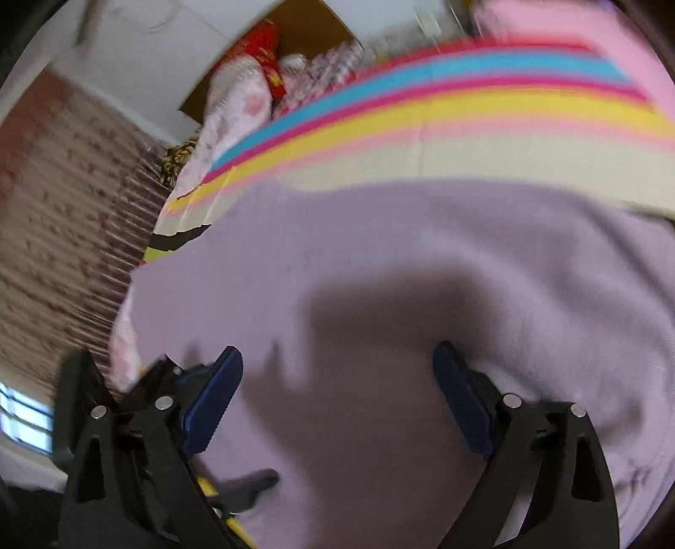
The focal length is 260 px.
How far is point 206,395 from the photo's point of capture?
0.077 metres

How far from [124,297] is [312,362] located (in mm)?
2265

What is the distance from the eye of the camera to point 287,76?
3.336ft

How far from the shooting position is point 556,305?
9.2 cm

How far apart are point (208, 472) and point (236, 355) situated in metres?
0.179

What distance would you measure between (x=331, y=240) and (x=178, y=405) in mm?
161

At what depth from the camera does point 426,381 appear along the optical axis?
128 mm

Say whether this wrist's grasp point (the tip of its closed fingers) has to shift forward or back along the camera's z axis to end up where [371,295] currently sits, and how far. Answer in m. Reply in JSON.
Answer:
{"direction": "forward", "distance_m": 0.037}

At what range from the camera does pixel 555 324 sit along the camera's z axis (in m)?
0.091

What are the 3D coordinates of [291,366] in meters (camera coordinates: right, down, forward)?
(-0.034, 0.064, 0.187)

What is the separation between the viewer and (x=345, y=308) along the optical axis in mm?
175

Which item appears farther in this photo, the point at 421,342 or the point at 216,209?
the point at 216,209

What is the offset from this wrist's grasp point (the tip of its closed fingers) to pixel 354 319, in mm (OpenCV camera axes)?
(10, -12, 39)

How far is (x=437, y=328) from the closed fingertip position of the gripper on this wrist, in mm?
55

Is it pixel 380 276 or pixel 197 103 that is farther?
pixel 197 103

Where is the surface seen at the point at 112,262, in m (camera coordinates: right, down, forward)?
(-1.830, -0.148, 1.544)

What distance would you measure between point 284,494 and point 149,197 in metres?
2.443

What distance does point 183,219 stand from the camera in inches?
22.14

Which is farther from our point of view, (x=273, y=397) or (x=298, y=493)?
(x=273, y=397)

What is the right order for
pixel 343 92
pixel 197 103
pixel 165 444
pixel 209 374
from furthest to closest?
1. pixel 197 103
2. pixel 343 92
3. pixel 209 374
4. pixel 165 444

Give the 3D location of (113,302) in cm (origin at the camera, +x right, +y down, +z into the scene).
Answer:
(-182.5, 17.6, 154.9)

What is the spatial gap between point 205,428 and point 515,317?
0.142m

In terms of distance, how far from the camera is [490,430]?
0.062 m

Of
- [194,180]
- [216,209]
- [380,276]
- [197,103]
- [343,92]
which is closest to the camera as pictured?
[380,276]

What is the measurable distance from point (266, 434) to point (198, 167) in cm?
153.4

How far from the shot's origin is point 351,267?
0.601ft

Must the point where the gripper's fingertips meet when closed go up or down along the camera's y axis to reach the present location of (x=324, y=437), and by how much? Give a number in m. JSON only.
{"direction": "down", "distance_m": 0.066}
